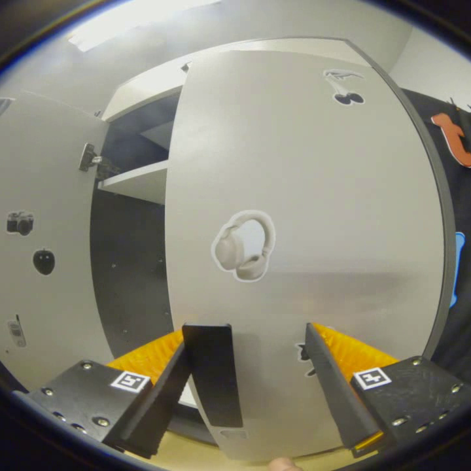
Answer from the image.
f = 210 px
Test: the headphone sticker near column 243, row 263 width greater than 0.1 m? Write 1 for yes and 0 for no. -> 0
